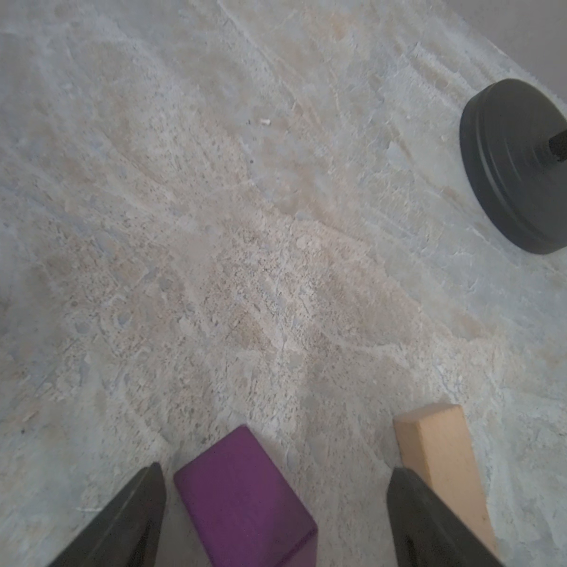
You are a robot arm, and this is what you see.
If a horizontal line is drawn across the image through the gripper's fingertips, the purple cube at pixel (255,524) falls below it.
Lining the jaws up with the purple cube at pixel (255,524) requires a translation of 0.7 centimeters to the left and 1.3 centimeters down.
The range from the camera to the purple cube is 9.6 centimeters.
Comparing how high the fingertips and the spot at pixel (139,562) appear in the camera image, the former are higher.
